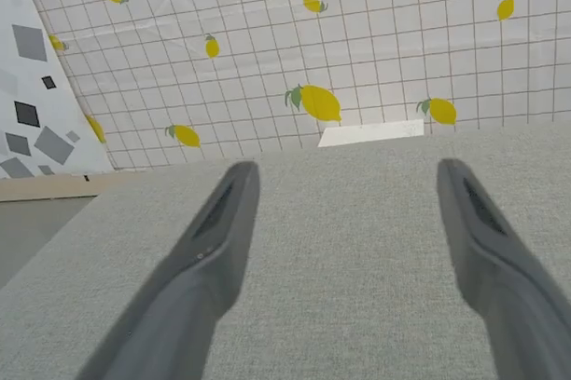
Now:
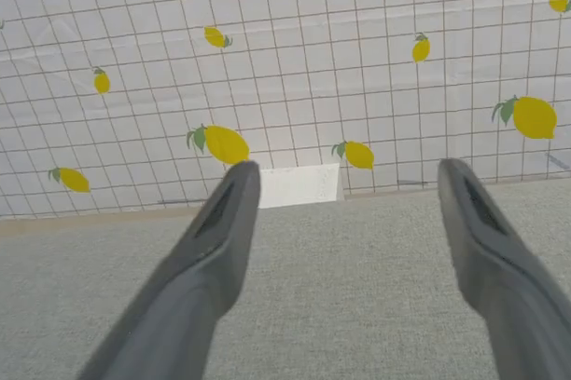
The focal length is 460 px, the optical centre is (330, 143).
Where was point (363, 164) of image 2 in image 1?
[446, 120]
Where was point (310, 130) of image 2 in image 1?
[397, 88]
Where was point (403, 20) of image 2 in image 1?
out of view
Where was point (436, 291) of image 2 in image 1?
[546, 185]
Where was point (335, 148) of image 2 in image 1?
[420, 105]
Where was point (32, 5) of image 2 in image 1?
out of view
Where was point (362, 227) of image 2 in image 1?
[475, 146]
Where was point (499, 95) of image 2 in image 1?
out of view
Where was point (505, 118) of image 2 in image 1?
out of view
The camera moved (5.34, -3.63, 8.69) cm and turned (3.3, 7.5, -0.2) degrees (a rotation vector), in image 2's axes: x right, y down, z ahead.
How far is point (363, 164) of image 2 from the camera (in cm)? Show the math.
Match in image 1: (446, 120)
Lens distortion: small
Corrected for the turn = (446, 120) rotated by (-3.3, -7.5, 0.2) degrees = (384, 147)
Shift in x = 384 - 363 = 21 px
Pixels from centre = 384 - 330 = 54 px
Depth = (focal length * move right - pixels from centre * move ahead) / shift = (460 * 5.34 - 54 * 8.69) / 21 = (2456.4 - 469.26) / 21 = 1987.14 / 21 = 94.6 cm
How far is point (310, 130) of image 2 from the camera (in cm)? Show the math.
Match in image 1: (397, 88)
Lens distortion: small
Corrected for the turn = (397, 88) rotated by (-3.3, -7.5, 0.2) degrees = (336, 115)
Shift in x = 336 - 310 = 26 px
Pixels from centre = 336 - 330 = 6 px
Depth = (focal length * move right - pixels from centre * move ahead) / shift = (460 * 5.34 - 6 * 8.69) / 26 = (2456.4 - 52.14) / 26 = 2404.26 / 26 = 92.5 cm
